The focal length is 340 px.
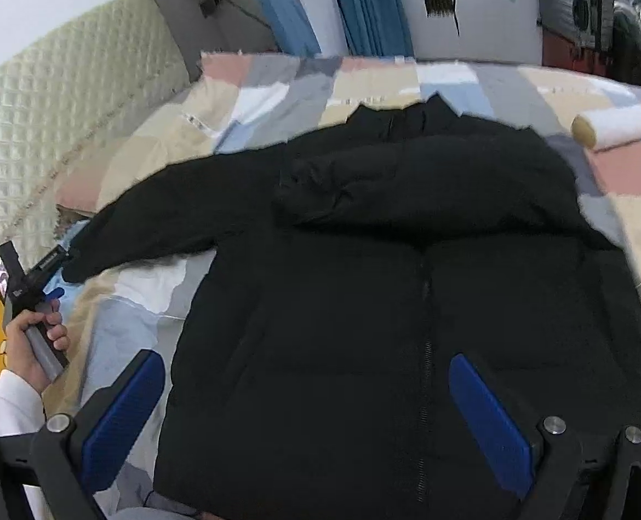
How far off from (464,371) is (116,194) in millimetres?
782

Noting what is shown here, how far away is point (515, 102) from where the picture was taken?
2.077 ft

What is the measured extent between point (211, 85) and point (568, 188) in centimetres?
92.9

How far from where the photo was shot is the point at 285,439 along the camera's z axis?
0.29 metres

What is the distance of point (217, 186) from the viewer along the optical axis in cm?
55.0

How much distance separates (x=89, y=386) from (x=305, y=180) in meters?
0.47

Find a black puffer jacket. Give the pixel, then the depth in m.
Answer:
(396, 331), 0.335 m

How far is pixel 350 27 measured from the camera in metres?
1.82

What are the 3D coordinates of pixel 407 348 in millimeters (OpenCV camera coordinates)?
(87, 88, 318)

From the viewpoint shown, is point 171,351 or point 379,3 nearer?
point 171,351

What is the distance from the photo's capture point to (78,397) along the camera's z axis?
1.330ft

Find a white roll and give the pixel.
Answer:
(619, 123)

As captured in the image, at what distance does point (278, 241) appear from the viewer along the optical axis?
0.47 meters

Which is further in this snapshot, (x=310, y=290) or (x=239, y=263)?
(x=239, y=263)

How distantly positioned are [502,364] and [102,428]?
1.040 ft

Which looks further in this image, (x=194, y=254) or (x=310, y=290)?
(x=194, y=254)

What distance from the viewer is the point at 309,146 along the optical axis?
593 millimetres

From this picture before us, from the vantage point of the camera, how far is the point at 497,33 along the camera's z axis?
169.2cm

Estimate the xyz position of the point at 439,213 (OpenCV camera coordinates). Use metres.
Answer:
(0.143, -0.055, 0.384)
